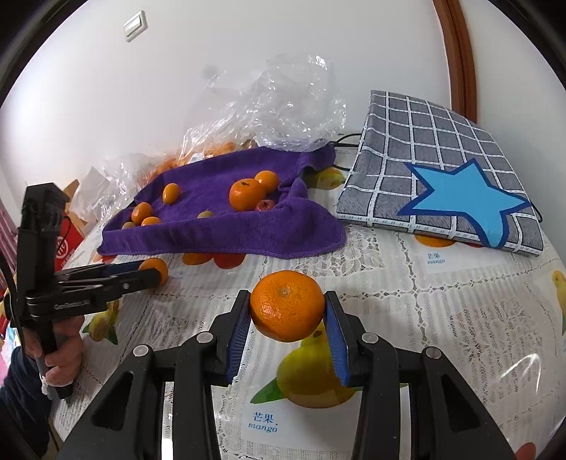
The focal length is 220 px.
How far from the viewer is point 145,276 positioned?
0.170 m

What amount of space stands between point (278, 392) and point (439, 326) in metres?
0.112

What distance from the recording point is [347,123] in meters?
0.460

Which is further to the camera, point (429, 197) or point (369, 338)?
point (429, 197)

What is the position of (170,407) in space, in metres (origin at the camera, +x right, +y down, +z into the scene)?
(-0.082, 0.117, 0.103)

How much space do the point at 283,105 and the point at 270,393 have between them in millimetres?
414

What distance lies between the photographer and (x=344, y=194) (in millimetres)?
206

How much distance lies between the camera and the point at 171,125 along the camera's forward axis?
50.3 cm

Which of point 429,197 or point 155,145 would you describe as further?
point 155,145

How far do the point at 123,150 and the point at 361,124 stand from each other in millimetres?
770

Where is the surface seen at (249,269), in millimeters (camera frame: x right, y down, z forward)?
(-34, 26, 195)

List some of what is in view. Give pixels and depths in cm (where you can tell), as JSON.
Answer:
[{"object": "red box", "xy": [65, 244]}, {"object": "blue star", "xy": [445, 180], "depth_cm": 19.3}, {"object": "mandarin", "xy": [286, 309], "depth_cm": 10.0}]

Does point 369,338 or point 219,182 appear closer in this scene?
point 369,338

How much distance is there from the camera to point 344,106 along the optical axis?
28.7 cm

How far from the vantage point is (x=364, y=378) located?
0.207ft

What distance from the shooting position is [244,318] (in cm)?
9.7

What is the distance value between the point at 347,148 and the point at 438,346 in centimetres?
34.0

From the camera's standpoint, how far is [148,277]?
173 mm
